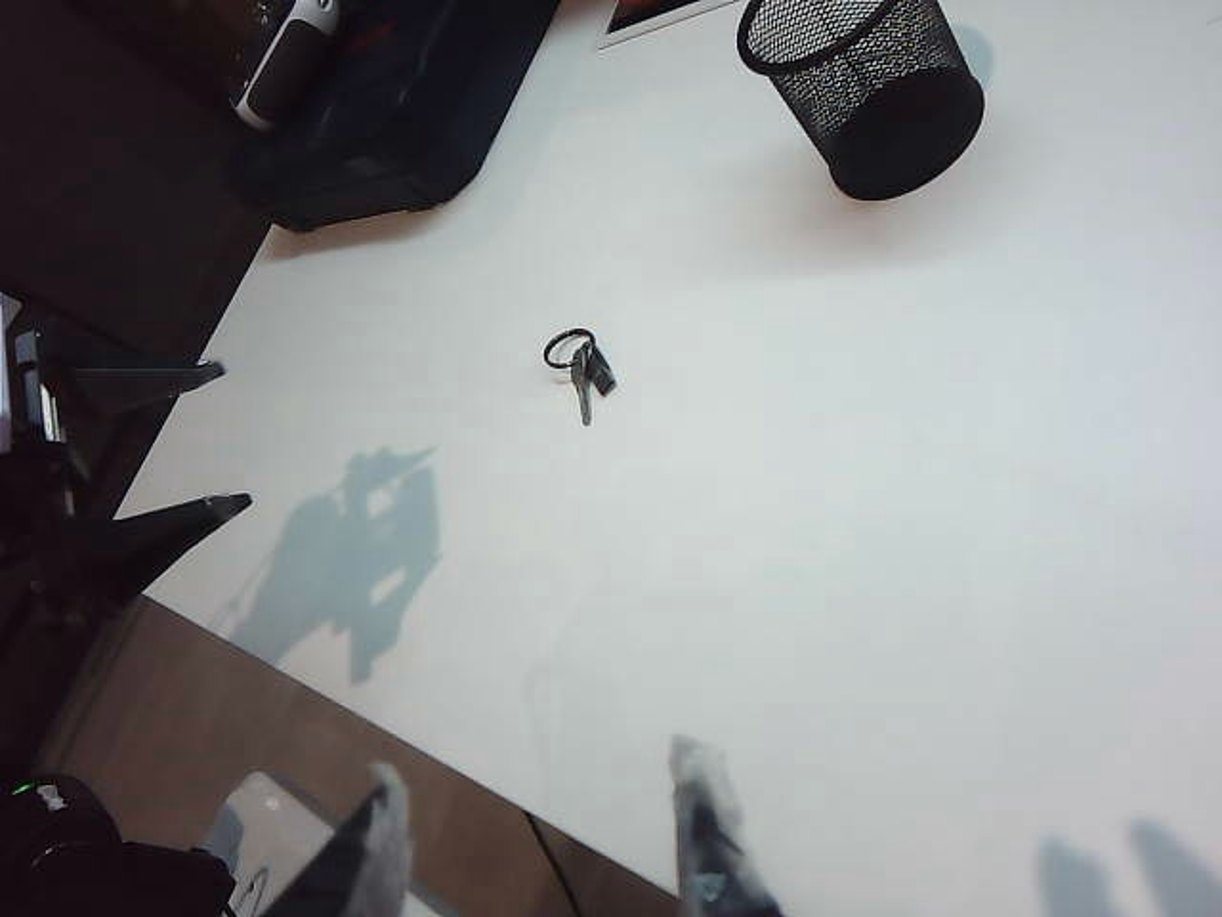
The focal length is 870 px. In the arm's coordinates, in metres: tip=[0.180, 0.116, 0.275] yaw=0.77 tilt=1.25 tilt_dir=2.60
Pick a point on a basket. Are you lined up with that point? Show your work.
Basket: pixel (863, 86)
Spot straight below the gripper: below the image
Offset right in the image ≈ 0.009 m
Offset up in the image ≈ 0.355 m
Image right, in the arm's axes = (cos(yaw), sin(yaw)) = (cos(0.77), sin(0.77)) = (0.718, 0.696)
Image up, in the arm's axes = (-sin(yaw), cos(yaw)) = (-0.696, 0.718)
Move = offset right × image right + offset up × image up = 0.009 × (0.718, 0.696) + 0.355 × (-0.696, 0.718) = (-0.241, 0.261) m
Goal = tip + move = (0.180, 0.116) + (-0.241, 0.261) = (-0.061, 0.377) m
Distance to move = √((-0.241)² + 0.261²) = 0.355 m
Lined up (within 0.02 m)? 0.355 ≥ 0.02, so no
